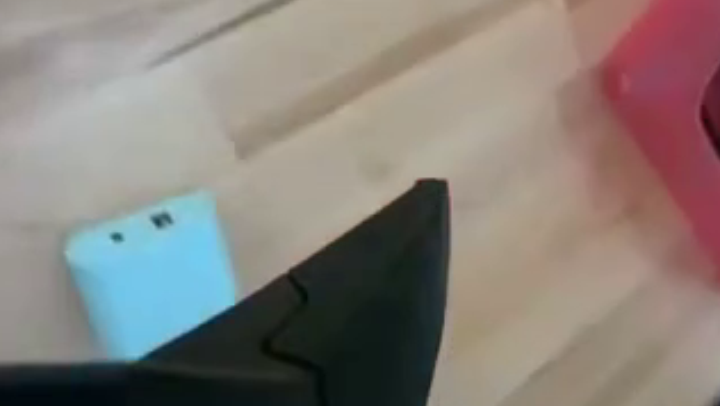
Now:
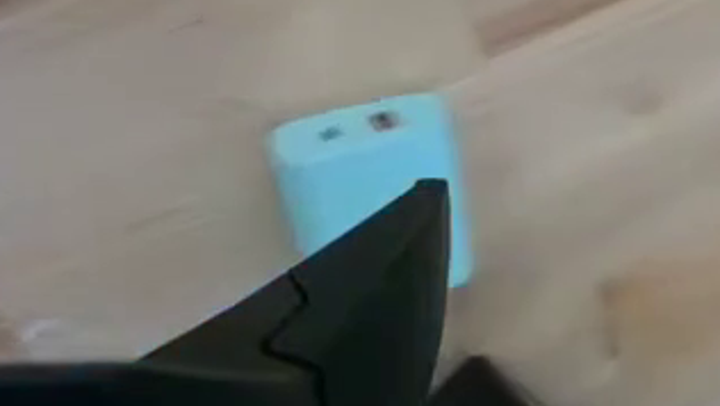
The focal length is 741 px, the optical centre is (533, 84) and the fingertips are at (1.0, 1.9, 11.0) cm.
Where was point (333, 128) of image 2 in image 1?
[119, 232]
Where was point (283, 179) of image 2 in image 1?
[79, 280]
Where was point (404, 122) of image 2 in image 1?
[180, 218]
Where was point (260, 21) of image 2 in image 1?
[47, 157]
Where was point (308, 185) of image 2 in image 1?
[101, 283]
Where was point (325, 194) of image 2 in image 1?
[117, 288]
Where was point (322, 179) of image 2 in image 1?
[113, 275]
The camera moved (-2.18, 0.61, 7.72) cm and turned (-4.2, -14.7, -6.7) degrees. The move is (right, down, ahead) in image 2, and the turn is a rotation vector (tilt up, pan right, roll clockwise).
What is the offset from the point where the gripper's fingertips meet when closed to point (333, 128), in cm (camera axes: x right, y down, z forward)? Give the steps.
In image 1: (119, 232)
Lens distortion: small
Corrected for the turn = (119, 232) rotated by (4.2, 14.7, 6.7) degrees = (334, 131)
Shift in y = 131 - 128 = 3 px, too small to triangulate
Depth: about 18.0 cm
Right of the camera = (x - centre x) * depth / focal length = (333 - 533) * 18.0 / 741 = -4.9 cm
Down from the camera = (y - centre y) * depth / focal length = (128 - 84) * 18.0 / 741 = 1.1 cm
From the fingertips = (right, down, depth) - fingertips = (-4.9, 1.1, 18.0) - (1.0, 1.9, 11.0) = (-5.9, -0.8, 7.0) cm
Would closing now pinch that exact spot? no
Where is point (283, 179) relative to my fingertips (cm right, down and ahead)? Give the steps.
In image 1: (79, 280)
Lens distortion: small, but the shift is too small to rely on once the turn is undone
Depth: about 17.6 cm
Right of the camera = (x - centre x) * depth / focal length = (283 - 533) * 17.6 / 741 = -5.9 cm
Down from the camera = (y - centre y) * depth / focal length = (179 - 84) * 17.6 / 741 = 2.3 cm
From the fingertips = (right, down, depth) - fingertips = (-5.9, 2.3, 17.6) - (1.0, 1.9, 11.0) = (-6.9, 0.4, 6.6) cm
Would closing now pinch that exact spot? no
